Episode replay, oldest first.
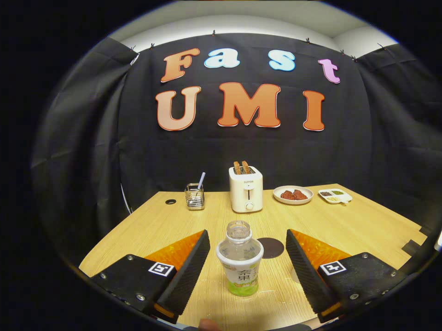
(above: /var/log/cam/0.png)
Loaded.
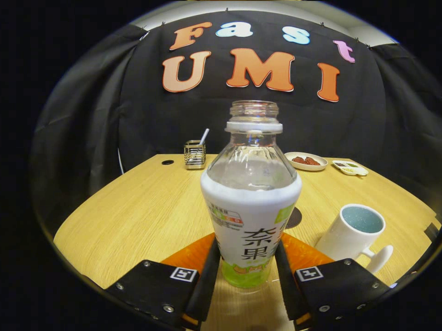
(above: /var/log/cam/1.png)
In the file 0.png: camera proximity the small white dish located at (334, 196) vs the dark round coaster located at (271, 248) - The dark round coaster.
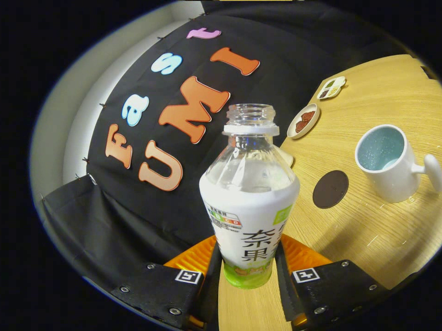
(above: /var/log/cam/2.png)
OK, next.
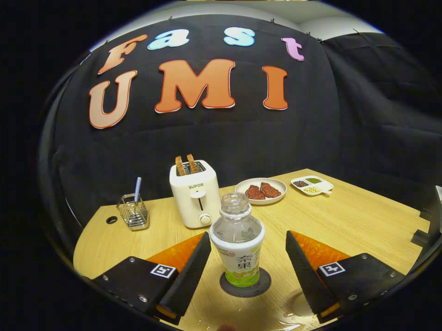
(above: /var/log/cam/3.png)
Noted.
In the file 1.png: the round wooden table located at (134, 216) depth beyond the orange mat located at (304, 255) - 18.1 cm.
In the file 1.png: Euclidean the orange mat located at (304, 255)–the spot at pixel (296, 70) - 86.6 cm.
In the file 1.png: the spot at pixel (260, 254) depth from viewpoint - 9.0 cm.
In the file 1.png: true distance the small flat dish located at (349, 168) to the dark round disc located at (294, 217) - 44.4 cm.
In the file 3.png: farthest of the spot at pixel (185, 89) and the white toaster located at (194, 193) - The spot at pixel (185, 89).
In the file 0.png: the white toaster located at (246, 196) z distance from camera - 49.1 cm.
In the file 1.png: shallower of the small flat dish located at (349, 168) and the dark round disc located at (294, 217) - The dark round disc.
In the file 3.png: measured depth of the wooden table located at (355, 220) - 26.0 cm.
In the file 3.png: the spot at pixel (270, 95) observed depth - 63.4 cm.
